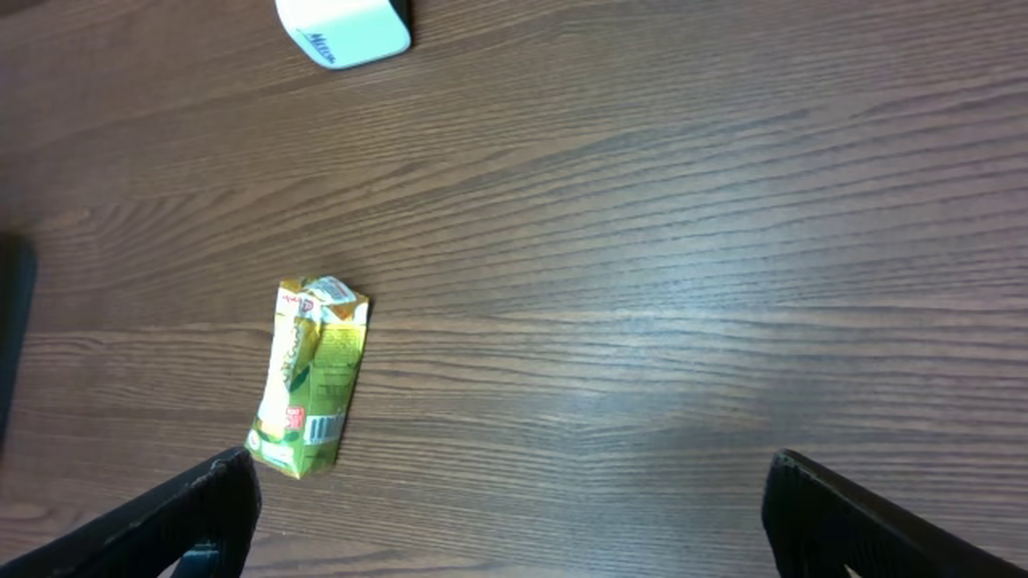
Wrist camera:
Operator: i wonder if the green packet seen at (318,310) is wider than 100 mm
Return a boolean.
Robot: False
